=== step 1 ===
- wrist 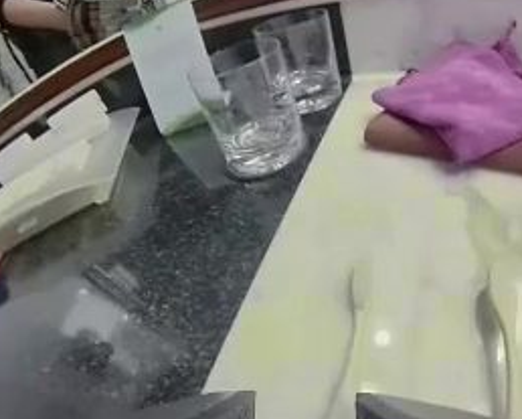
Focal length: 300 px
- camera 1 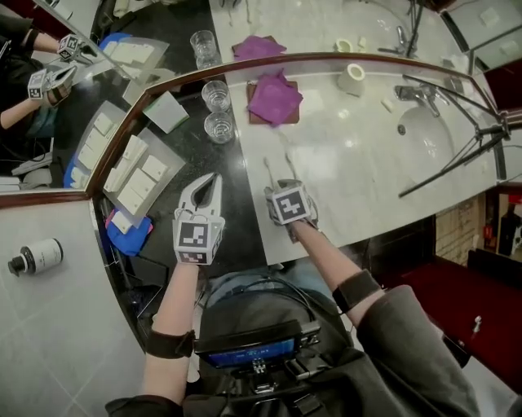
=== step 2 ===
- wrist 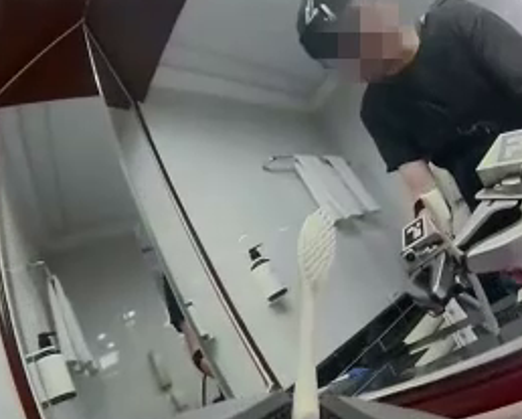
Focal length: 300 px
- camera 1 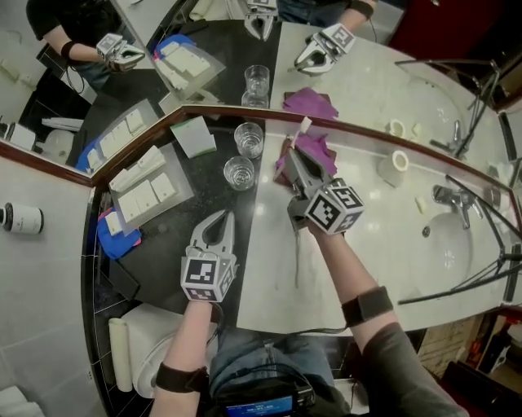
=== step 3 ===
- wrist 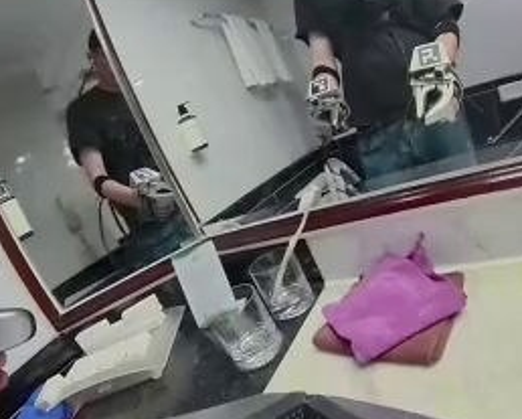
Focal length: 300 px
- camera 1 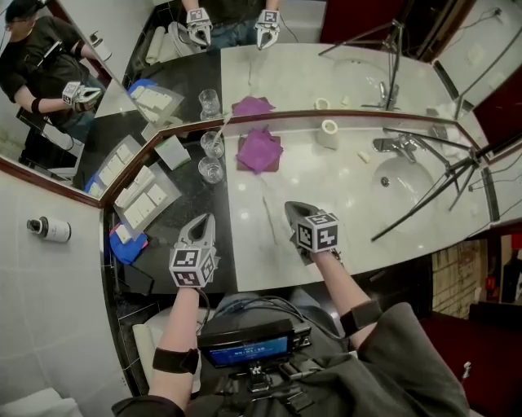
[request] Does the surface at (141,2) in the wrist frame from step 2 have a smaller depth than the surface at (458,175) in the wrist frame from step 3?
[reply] No
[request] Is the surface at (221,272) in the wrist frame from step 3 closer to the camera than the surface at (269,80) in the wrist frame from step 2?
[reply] Yes
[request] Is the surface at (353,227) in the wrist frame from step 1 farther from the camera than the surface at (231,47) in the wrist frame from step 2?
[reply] No
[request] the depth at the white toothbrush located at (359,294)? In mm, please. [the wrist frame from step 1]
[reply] 156 millimeters
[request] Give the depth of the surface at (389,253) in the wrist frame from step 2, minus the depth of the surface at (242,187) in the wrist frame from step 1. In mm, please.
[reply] 1116 millimeters
